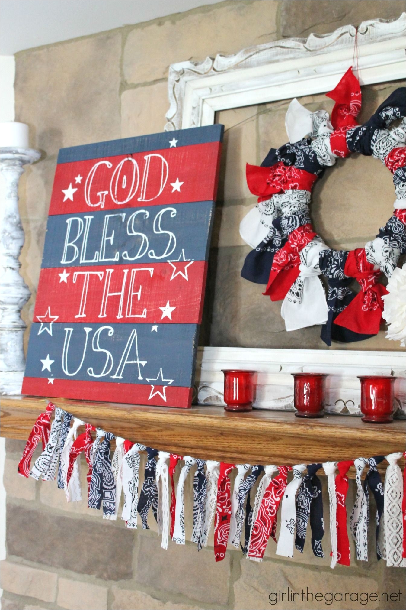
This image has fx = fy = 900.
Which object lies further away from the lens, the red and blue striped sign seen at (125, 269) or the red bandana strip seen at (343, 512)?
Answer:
Looks like the red and blue striped sign.
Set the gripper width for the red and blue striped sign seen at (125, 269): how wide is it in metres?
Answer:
About 0.3 m across.
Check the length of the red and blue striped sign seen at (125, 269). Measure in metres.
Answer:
It measures roughly 0.5 m.
